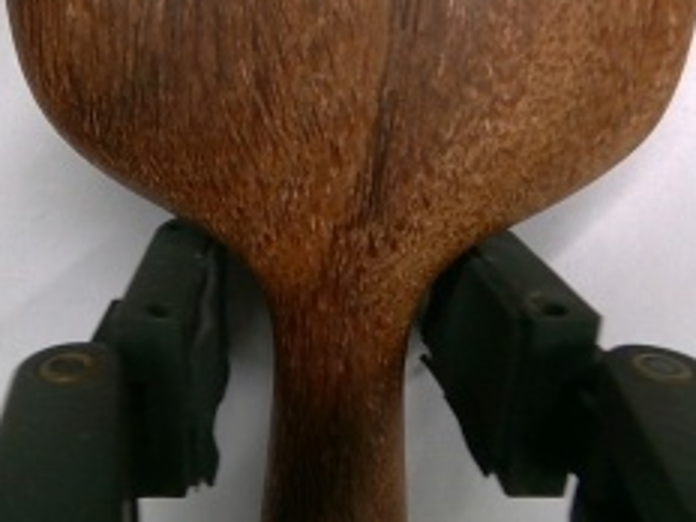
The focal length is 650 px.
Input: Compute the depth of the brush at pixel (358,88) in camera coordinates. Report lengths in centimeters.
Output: 6.6cm
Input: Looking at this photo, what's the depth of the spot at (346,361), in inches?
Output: 3.0in
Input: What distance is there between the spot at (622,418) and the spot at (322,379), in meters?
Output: 0.031m
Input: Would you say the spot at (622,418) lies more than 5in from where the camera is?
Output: no
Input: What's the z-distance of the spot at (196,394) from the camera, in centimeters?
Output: 7.2cm
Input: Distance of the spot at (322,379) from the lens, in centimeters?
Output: 7.6cm
